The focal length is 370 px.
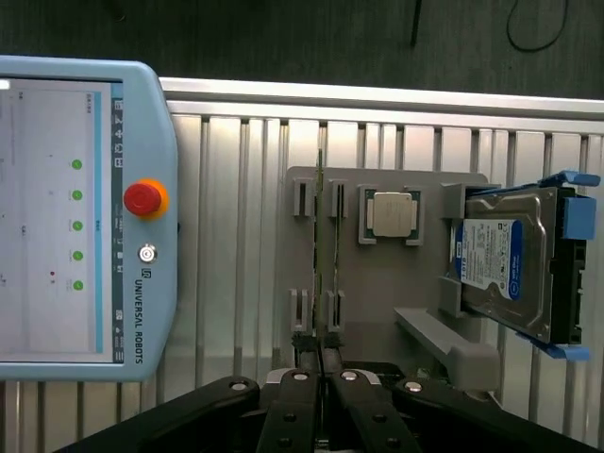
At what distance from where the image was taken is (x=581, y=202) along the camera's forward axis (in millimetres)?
228

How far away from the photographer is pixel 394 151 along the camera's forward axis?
384mm

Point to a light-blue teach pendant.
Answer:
[84, 218]

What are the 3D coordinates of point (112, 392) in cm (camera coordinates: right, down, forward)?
(-19.6, 16.8, 38.2)

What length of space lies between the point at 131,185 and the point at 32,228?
11.3 cm

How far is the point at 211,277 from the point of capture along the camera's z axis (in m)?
0.380

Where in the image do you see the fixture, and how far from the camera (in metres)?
(377, 292), 0.379 metres

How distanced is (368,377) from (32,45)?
1529mm

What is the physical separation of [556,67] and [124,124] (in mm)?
1493

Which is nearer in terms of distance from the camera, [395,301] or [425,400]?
[425,400]

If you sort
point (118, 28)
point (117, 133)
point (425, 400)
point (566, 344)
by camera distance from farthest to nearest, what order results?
point (118, 28) > point (117, 133) > point (566, 344) > point (425, 400)

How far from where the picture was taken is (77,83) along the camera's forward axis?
33.1 cm

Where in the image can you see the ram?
[318,236]

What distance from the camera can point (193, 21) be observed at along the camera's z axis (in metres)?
1.204

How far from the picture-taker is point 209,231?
0.379 m

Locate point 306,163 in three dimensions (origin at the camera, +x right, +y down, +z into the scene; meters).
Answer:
(0.005, -0.068, 0.379)

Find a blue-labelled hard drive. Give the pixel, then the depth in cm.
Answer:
(501, 270), 28.5 cm

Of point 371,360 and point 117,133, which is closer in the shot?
point 117,133

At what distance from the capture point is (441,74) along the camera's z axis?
1.253 m

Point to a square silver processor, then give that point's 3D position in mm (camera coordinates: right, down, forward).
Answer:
(394, 214), at (91, -16, 363)

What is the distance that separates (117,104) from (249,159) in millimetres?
129

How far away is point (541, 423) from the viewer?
0.400 meters
